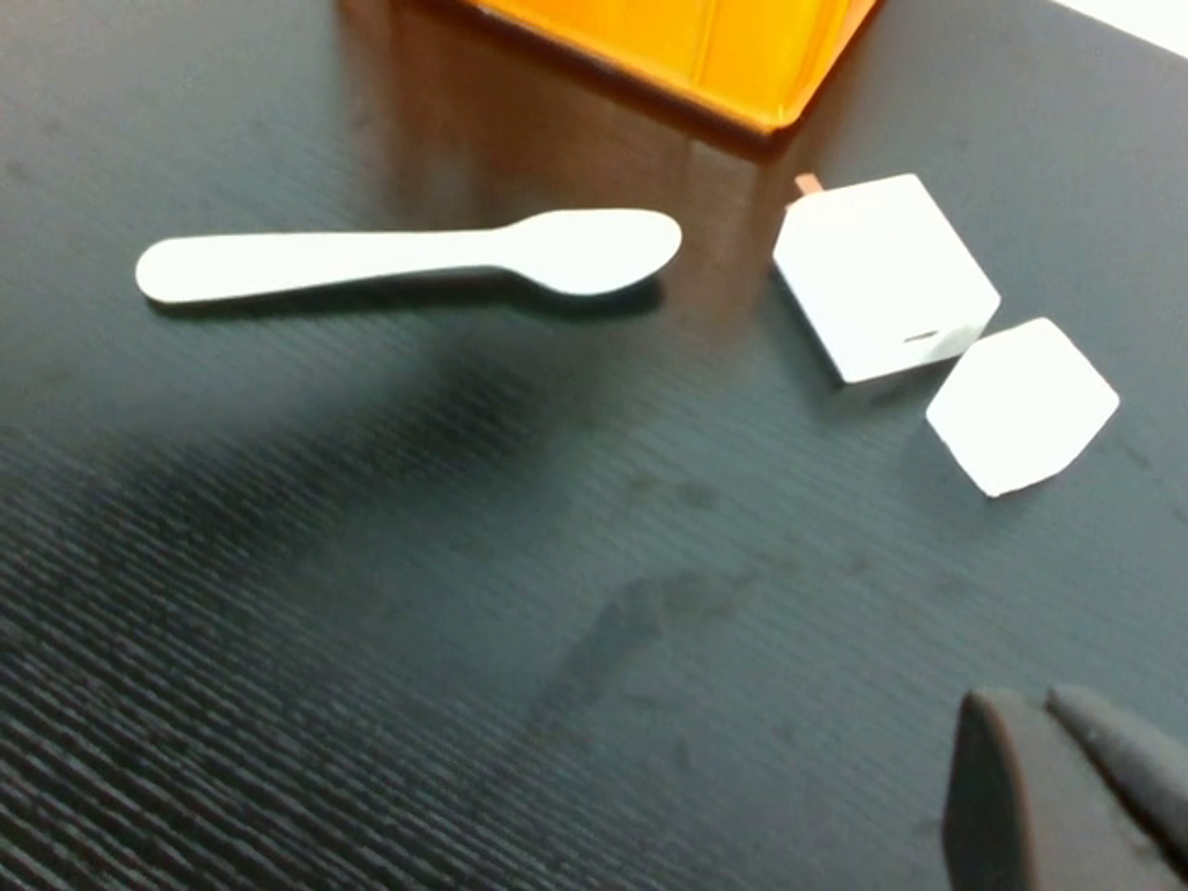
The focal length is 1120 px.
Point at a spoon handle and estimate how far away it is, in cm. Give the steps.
Position in the image: (208, 268)
Endpoints: (136, 274), (491, 245)
Size in pixels = sqrt((491 - 136)^2 + (274 - 245)^2) = 356 px
Real size ≈ 10.4 cm
Distance from the camera = focal length * real size / size in pixels = 1120 * 10.4 / 356 = 32.7 cm
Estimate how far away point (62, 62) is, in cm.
37.6
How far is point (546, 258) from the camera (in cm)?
34.7
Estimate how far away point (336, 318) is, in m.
0.332
